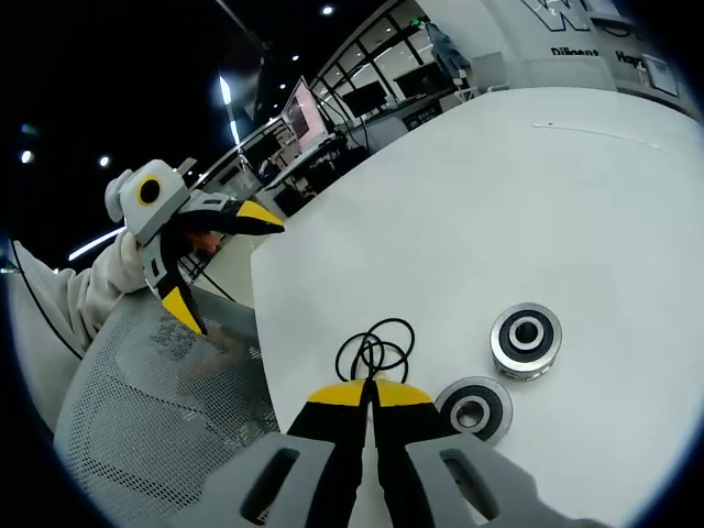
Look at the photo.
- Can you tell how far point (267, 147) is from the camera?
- ~3.095 meters
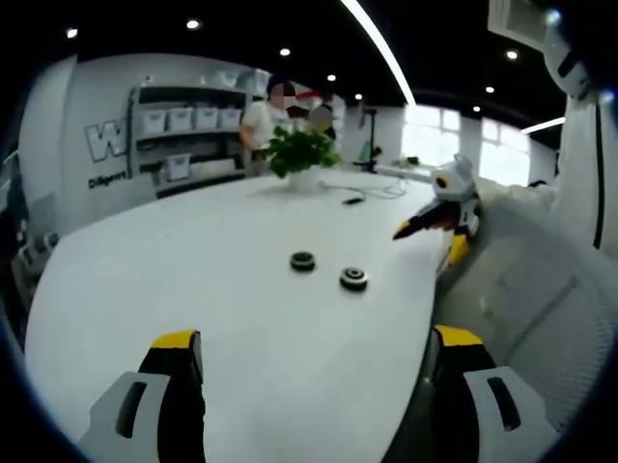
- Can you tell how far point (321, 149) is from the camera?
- ~0.818 meters
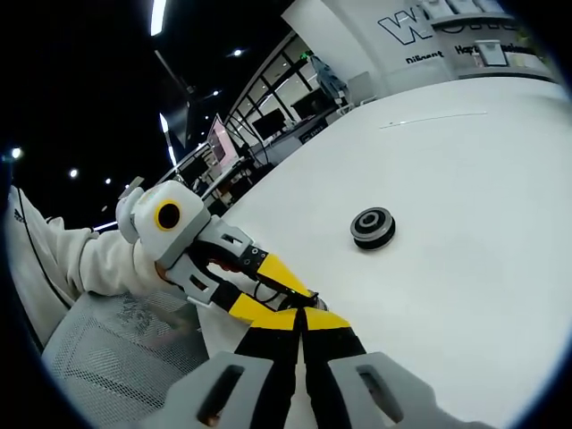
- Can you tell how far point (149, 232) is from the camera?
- ~0.128 meters
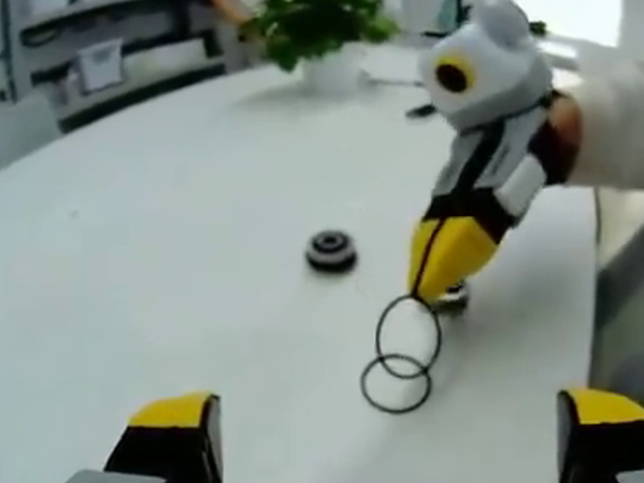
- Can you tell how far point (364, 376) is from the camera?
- ~0.221 meters
